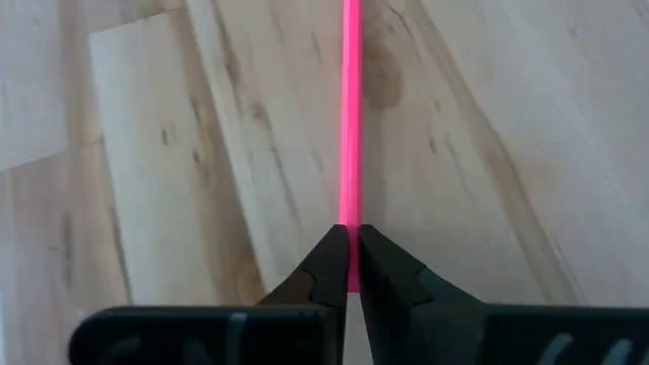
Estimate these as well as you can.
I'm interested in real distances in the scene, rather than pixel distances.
dist pixel column 133, row 136 to pixel column 302, row 141: 6.3 cm
pixel column 577, row 32 depth estimate: 12.7 cm
camera-to-pixel column 110, row 131 distance: 12.1 cm
which farther pixel column 183, row 24 vs pixel column 469, row 265: pixel column 183, row 24
3D dist pixel column 497, row 88 to pixel column 577, row 32: 4.1 cm
